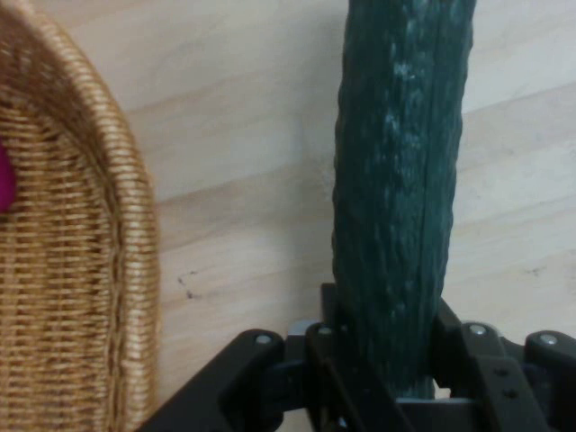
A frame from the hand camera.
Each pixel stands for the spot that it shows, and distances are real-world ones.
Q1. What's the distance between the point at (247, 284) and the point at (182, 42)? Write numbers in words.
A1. twelve centimetres

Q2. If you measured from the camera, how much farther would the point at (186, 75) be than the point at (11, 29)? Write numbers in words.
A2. six centimetres

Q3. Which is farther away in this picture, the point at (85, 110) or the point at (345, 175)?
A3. the point at (85, 110)

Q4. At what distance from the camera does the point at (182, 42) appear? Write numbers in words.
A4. twenty-seven centimetres

